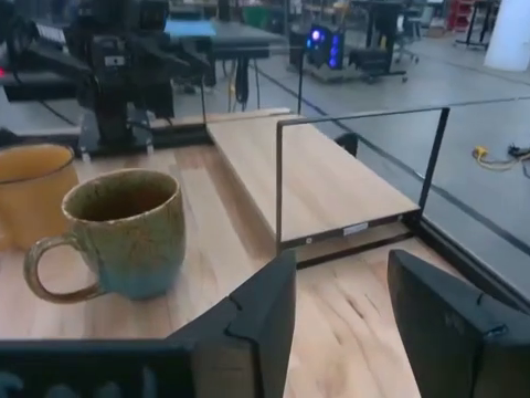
- distance from fingertips to the yellow-orange mug at (28, 209): 44 cm
- hand lateral shift for the speckled olive-and-teal glazed mug at (122, 209): 21 cm to the left
- the speckled olive-and-teal glazed mug at (122, 209) forward distance from tips along the gripper's axis: 26 cm
